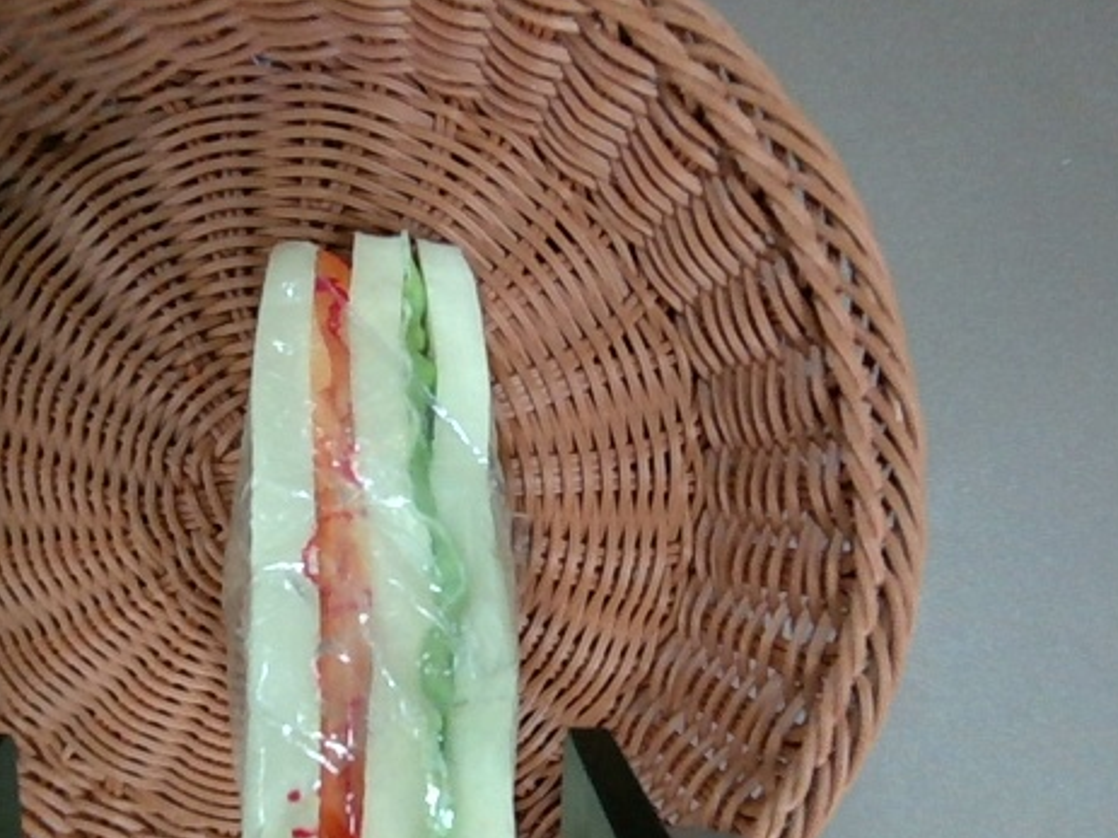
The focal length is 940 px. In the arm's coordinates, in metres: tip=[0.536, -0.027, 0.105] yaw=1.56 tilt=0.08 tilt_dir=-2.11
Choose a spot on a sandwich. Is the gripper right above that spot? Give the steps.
Sandwich: at (375, 636)
Spot straight below the gripper: (355, 744)
Gap right in the picture: about 0.004 m
Gap up in the picture: about 0.018 m
Picture right, in the arm's axes = (cos(yaw), sin(yaw)) = (cos(1.56), sin(1.56)) = (0.011, 1.000)
Picture up, in the arm's axes = (-sin(yaw), cos(yaw)) = (-1.000, 0.011)
Move = gap right * picture right + gap up * picture up = 0.004 * (0.011, 1.000) + 0.018 * (-1.000, 0.011) = (-0.018, 0.004) m
Target = tip + move = (0.536, -0.027) + (-0.018, 0.004) = (0.518, -0.023) m
Length of the move = sqrt((-0.018)^2 + 0.004^2) = 0.018 m
Lined up (within 0.02 m)? 0.018 < 0.02, so yes
